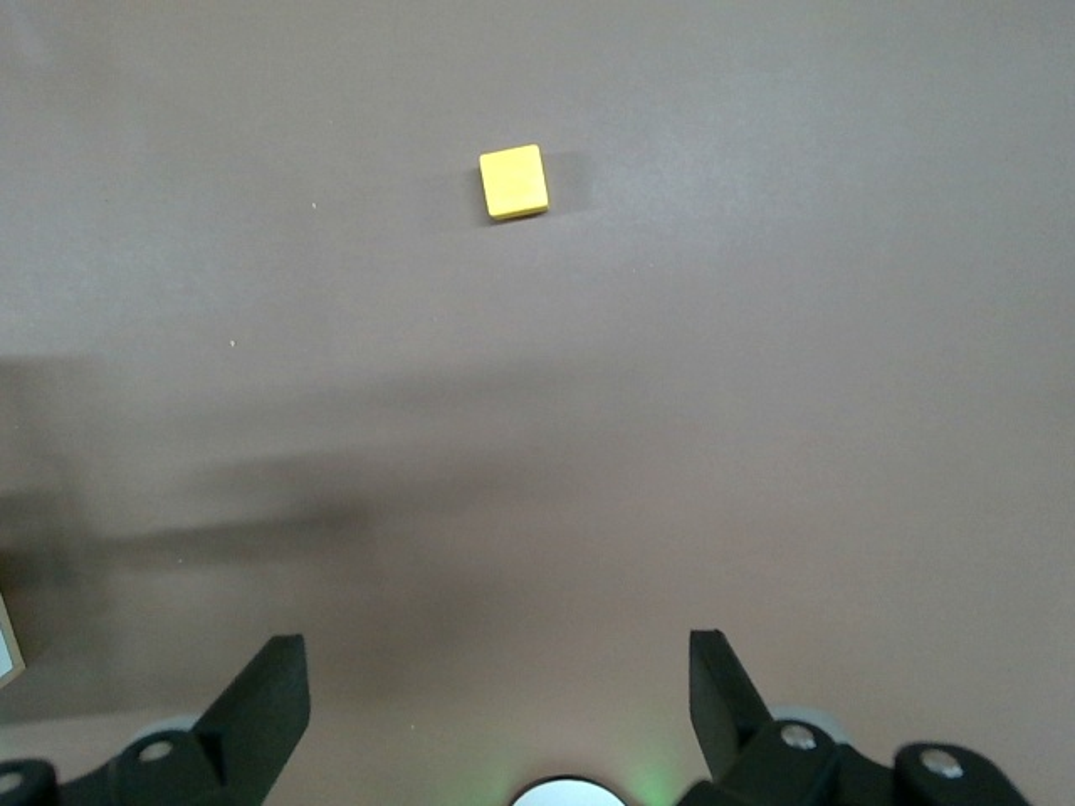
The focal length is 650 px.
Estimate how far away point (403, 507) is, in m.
0.648
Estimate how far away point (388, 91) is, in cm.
56.7
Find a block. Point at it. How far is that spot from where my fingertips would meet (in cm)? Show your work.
Where the fingertips would meet: pixel (498, 642), depth ≈ 16.4 cm
Block: pixel (513, 172), depth ≈ 53.7 cm
Forward = object depth − fingertip depth = 53.7 − 16.4 = 37.3 cm
Right of the fingertips ≈ -1.3 cm
Down from the fingertips ≈ -25.3 cm
Straight-line distance = √(forward² + right² + down²) = √(37.3² + (-1.3)² + (-25.3)²) = 45.1 cm
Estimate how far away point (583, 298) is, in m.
0.597
